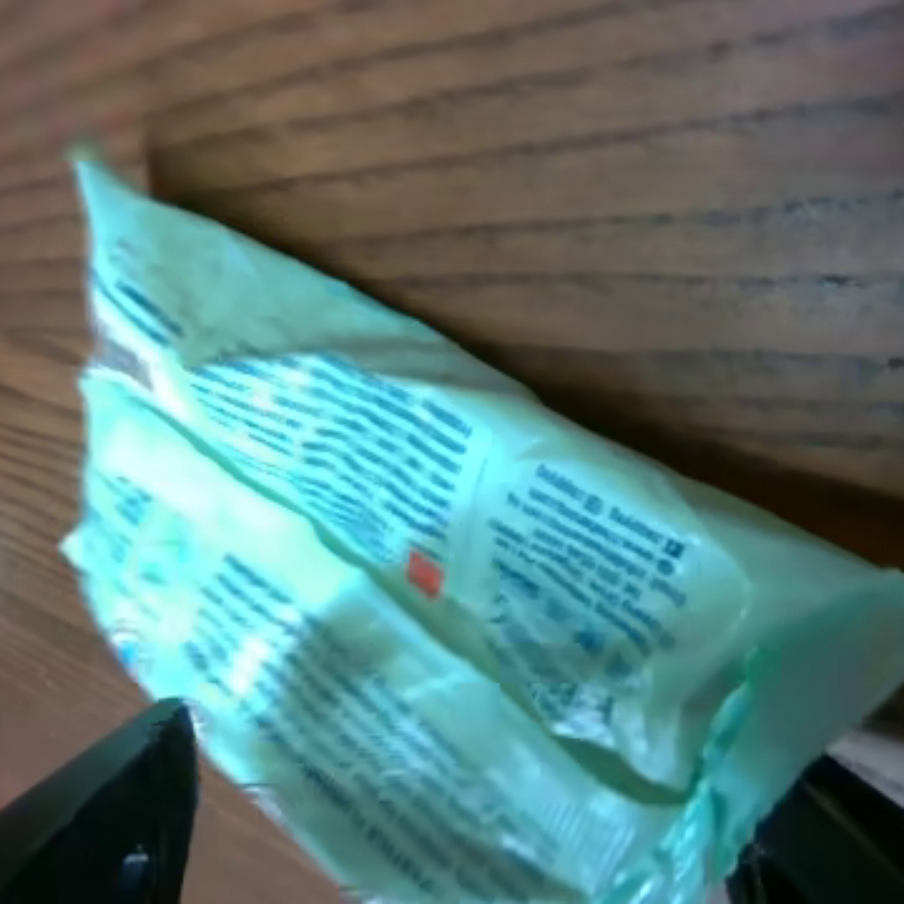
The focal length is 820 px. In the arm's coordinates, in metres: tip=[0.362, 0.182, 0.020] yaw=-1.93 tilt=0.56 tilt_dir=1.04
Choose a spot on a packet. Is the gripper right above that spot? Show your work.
Packet: pixel (518, 656)
Where the gripper would land: (461, 736)
Error right in the image ≈ 0.006 m
Error up in the image ≈ 0.011 m
Image right, in the arm's axes = (cos(yaw), sin(yaw)) = (cos(-1.93), sin(-1.93)) = (-0.352, -0.936)
Image up, in the arm's axes = (-sin(yaw), cos(yaw)) = (0.936, -0.352)
Move = error right × image right + error up × image up = 0.006 × (-0.352, -0.936) + 0.011 × (0.936, -0.352) = (0.008, -0.009) m
Target = tip + move = (0.362, 0.182) + (0.008, -0.009) = (0.370, 0.173) m
Distance to move = √(0.008² + (-0.009)²) = 0.012 m
Lined up (within 0.02 m)? 0.012 < 0.02, so yes
